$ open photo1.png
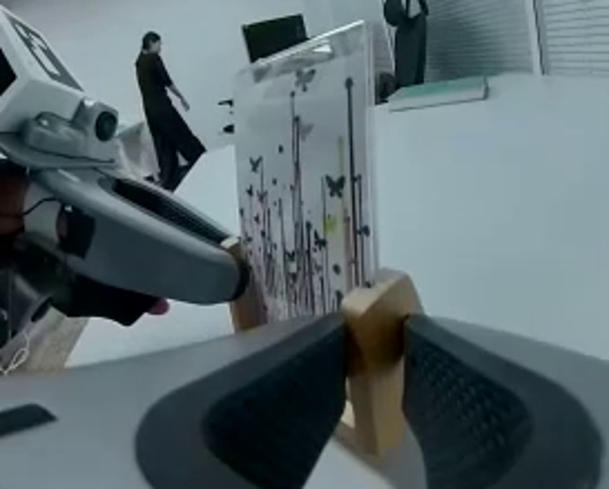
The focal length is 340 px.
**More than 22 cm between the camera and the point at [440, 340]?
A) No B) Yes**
A)

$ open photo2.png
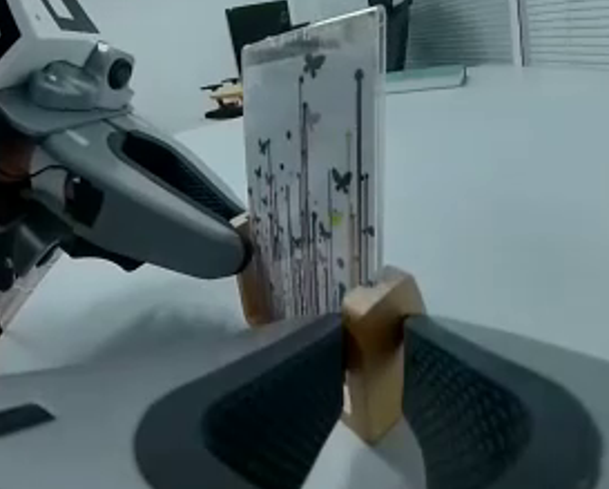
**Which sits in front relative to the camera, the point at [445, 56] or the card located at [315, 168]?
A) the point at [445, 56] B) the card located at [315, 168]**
B)

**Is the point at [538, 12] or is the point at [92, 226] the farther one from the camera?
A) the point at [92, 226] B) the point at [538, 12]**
B)

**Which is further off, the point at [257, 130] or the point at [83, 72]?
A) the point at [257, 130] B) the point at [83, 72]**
B)

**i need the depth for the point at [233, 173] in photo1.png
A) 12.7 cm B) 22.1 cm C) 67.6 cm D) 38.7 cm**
C)

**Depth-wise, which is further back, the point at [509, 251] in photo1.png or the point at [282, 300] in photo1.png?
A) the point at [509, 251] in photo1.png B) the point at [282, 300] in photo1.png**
A)

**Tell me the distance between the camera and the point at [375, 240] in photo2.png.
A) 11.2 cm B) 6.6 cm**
A)

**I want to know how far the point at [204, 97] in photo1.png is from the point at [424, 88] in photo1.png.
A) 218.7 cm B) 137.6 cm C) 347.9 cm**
C)

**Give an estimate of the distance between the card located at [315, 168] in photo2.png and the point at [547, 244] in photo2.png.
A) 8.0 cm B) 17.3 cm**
B)

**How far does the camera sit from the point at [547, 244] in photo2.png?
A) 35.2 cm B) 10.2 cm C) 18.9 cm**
C)

